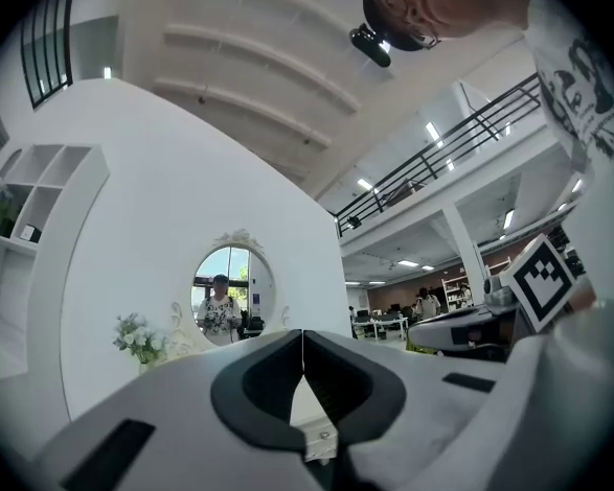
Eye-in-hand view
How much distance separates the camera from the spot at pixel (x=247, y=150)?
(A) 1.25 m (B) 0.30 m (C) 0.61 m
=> (A)
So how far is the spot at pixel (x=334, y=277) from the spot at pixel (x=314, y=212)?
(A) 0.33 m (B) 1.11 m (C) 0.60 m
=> (C)
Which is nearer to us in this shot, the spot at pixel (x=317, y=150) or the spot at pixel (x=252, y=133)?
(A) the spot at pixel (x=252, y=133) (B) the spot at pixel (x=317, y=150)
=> (A)
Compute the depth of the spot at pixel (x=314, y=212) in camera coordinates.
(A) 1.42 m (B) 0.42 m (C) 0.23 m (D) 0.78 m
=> (A)
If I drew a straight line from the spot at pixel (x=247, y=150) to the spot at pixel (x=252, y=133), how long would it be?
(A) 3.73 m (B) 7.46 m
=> (A)
